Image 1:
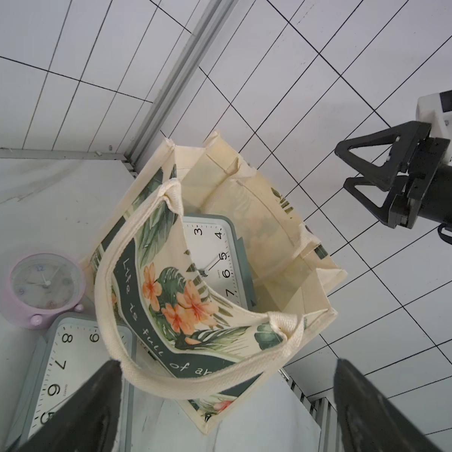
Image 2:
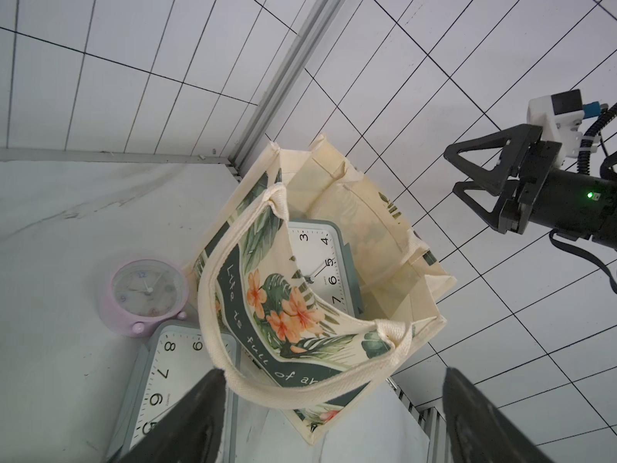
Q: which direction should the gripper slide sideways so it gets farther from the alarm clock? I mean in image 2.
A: right
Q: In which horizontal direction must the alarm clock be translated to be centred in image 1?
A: right
